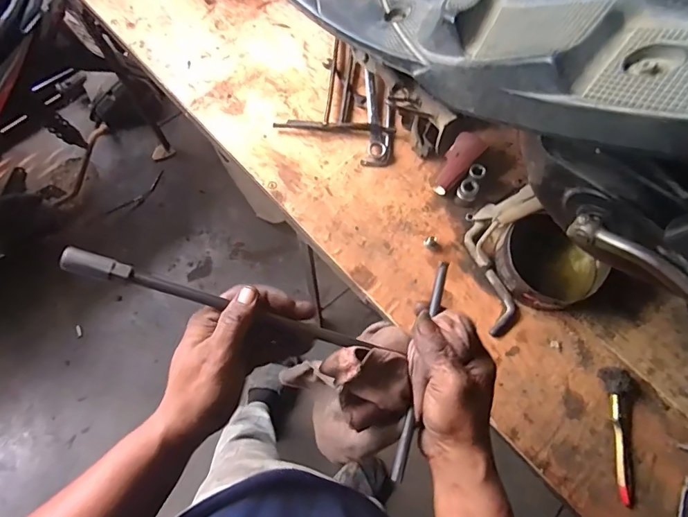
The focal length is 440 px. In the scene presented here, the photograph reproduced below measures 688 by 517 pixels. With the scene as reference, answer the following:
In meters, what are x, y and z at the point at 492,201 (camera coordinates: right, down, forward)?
(0.233, -0.090, 0.693)

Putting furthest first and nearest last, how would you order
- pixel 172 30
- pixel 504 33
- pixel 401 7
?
1. pixel 172 30
2. pixel 401 7
3. pixel 504 33

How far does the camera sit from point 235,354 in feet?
1.12

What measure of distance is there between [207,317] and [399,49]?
1.002 ft

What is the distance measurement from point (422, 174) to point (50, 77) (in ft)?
4.79

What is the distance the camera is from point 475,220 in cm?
69.1

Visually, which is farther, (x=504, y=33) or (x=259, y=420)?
(x=259, y=420)

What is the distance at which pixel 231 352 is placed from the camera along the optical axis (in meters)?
0.33

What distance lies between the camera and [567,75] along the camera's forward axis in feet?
0.89

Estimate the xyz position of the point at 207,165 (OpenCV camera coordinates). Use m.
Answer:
(-0.467, -0.317, 1.513)

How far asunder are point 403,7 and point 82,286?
1.30 metres

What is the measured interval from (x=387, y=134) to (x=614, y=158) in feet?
1.39

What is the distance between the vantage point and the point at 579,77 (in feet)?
0.89

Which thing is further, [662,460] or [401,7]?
[662,460]

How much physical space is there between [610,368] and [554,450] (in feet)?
0.44

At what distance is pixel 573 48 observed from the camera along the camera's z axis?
0.27 m

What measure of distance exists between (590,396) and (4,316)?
60.84 inches

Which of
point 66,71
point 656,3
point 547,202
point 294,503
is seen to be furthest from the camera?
point 66,71

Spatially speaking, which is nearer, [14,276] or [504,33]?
[504,33]

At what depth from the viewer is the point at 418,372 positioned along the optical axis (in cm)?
37.3

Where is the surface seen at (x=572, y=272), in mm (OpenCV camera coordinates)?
(336, 20, 650)

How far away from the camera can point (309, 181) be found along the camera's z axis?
718 millimetres

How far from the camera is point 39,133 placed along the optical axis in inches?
61.38
